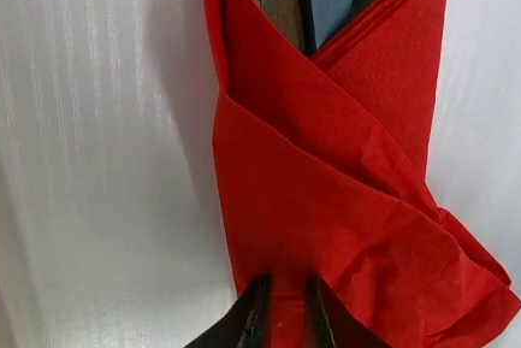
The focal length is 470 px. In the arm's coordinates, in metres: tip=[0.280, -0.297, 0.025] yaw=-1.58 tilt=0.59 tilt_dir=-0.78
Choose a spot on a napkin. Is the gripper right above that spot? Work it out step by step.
Napkin: pixel (332, 196)
Where the gripper would land: (286, 292)
Gap right in the picture ≈ 0.010 m
Gap up in the picture ≈ 0.034 m
Picture right, in the arm's axes = (cos(yaw), sin(yaw)) = (cos(-1.58), sin(-1.58)) = (-0.009, -1.000)
Picture up, in the arm's axes = (-sin(yaw), cos(yaw)) = (1.000, -0.009)
Move = gap right × picture right + gap up × picture up = 0.010 × (-0.009, -1.000) + 0.034 × (1.000, -0.009) = (0.034, -0.010) m
Goal = tip + move = (0.280, -0.297) + (0.034, -0.010) = (0.314, -0.307) m
Length of the move = √(0.034² + (-0.010)²) = 0.035 m
Lined up (within 0.02 m)? 0.035 ≥ 0.02, so no
